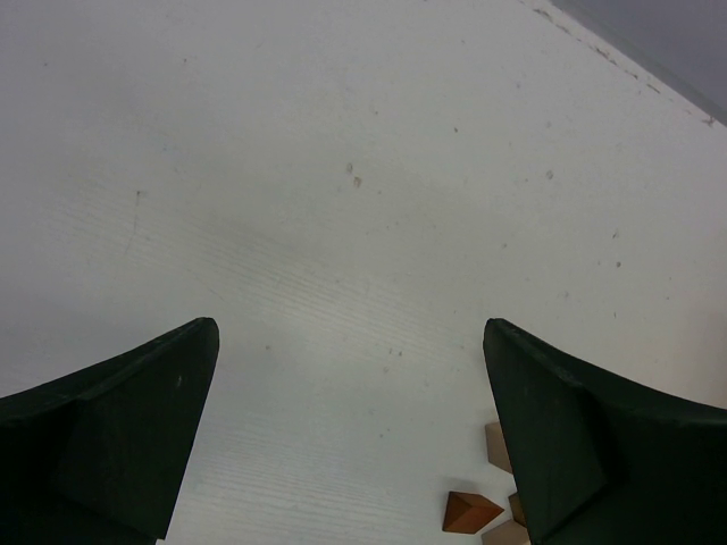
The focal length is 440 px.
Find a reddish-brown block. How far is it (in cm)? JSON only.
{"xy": [469, 512], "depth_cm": 31.1}
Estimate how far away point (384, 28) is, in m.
0.34
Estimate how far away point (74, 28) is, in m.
0.27
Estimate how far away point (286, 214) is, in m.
0.30
